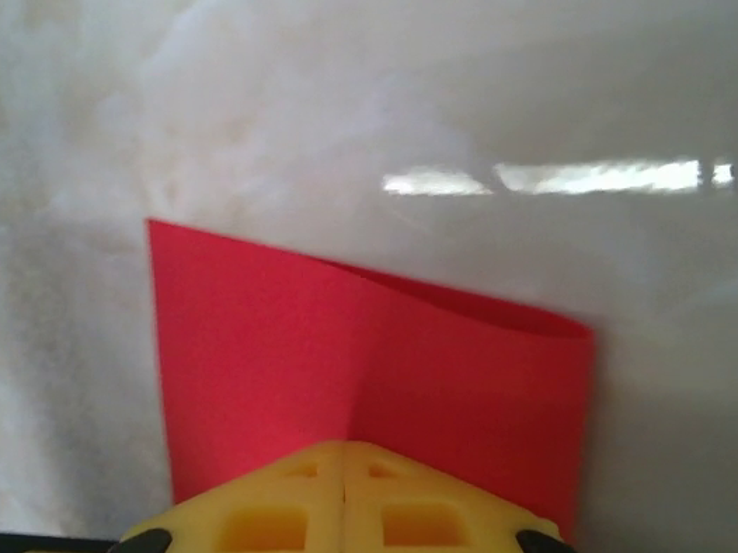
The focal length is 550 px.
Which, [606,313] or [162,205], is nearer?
[606,313]

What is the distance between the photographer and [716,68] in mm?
52

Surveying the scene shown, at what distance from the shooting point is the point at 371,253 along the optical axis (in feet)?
0.26

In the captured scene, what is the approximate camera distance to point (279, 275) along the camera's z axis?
9.1cm

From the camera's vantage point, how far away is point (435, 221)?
7.3 cm

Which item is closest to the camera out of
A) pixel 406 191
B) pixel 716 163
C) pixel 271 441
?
pixel 716 163

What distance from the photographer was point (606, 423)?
0.216 ft

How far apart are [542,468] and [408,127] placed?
4.6 centimetres

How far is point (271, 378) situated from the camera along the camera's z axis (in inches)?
3.88

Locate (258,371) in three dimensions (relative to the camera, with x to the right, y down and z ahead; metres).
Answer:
(-0.020, 0.017, 0.101)

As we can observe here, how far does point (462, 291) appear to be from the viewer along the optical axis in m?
0.07

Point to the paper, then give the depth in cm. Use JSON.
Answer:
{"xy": [316, 340], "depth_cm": 8.9}

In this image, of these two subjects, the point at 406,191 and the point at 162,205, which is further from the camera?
the point at 162,205

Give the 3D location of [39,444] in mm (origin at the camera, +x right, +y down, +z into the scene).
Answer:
(-114, 58, 187)

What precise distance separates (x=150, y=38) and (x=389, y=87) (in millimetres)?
55

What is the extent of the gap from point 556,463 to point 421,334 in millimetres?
23

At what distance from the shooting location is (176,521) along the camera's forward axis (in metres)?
0.07

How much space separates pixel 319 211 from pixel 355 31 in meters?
0.03
